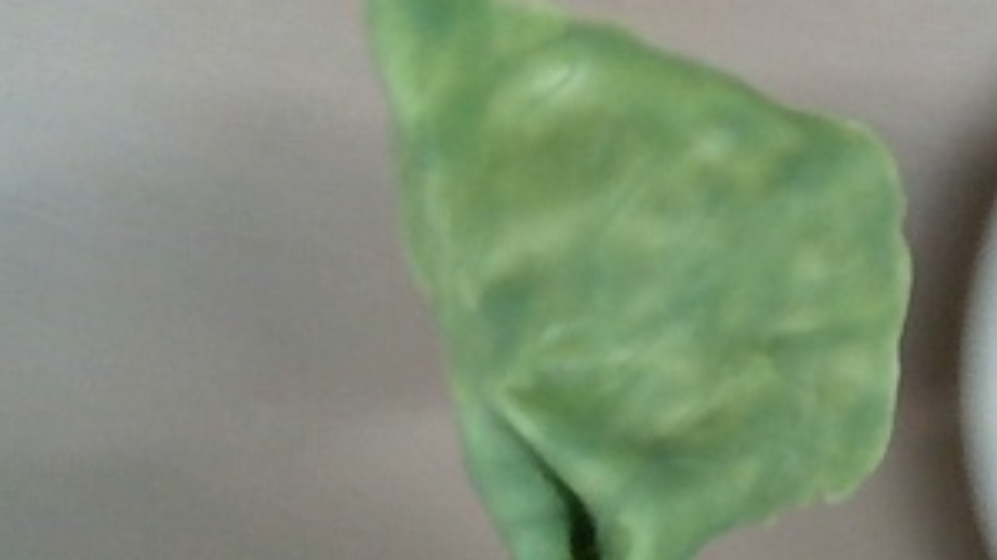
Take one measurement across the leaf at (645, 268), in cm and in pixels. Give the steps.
Actual span ≈ 4.9 cm
Edges: (439, 327), (901, 196)
Span in pixels = sqrt((901 - 439)^2 + (327 - 196)^2) = 480 px
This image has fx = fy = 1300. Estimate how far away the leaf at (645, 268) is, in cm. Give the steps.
Depth = focal length * actual span / span in pixels = 1300 * 4.9 / 480 = 13.3 cm
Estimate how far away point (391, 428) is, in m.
0.28
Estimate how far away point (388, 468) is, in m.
0.28
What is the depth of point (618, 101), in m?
0.13
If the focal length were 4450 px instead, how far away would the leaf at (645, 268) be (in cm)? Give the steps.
Depth = focal length * actual span / span in pixels = 4450 * 4.9 / 480 = 45.4 cm
